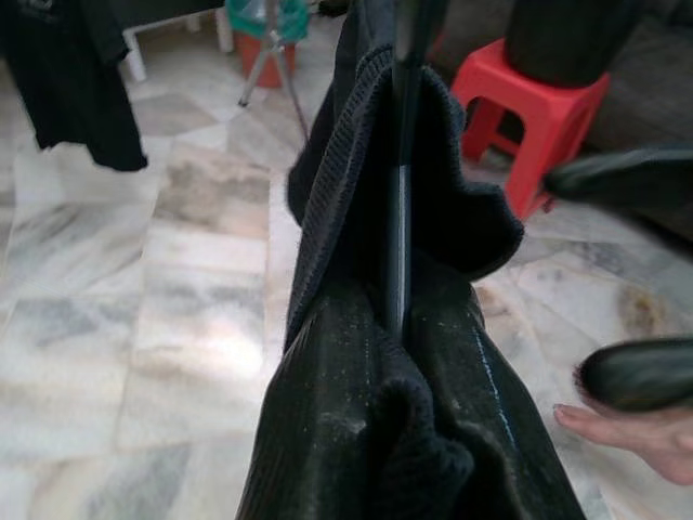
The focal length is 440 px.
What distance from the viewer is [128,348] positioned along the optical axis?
91.4 cm

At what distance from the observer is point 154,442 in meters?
0.804

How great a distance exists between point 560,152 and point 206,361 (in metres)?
0.923

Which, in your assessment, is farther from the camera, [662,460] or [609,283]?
[609,283]

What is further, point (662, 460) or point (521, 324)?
point (521, 324)

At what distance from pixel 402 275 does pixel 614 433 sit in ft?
2.763

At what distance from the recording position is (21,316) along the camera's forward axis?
939 mm

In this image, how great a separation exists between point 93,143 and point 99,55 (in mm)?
219

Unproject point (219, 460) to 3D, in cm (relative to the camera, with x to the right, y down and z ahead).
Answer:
(-24.7, 37.5, 79.4)

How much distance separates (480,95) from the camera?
38.98 inches

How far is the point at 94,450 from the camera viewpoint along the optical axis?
78.6 centimetres

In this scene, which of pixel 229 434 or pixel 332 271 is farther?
pixel 229 434

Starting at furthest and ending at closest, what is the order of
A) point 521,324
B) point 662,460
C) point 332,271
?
point 521,324 > point 662,460 > point 332,271

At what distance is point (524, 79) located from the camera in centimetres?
93.4

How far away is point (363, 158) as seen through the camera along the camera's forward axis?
86mm

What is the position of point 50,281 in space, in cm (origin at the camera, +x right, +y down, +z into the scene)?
(-70.2, 5.9, 100.1)

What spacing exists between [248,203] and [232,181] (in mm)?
104

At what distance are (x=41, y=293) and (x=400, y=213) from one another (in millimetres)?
1148

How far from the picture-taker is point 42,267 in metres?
1.023

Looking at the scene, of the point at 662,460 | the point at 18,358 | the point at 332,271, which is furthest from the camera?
the point at 18,358

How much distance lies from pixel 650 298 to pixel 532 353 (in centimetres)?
41.7

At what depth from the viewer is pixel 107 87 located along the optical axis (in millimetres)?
925

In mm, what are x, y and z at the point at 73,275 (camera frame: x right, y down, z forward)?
(-657, 47, 1015)
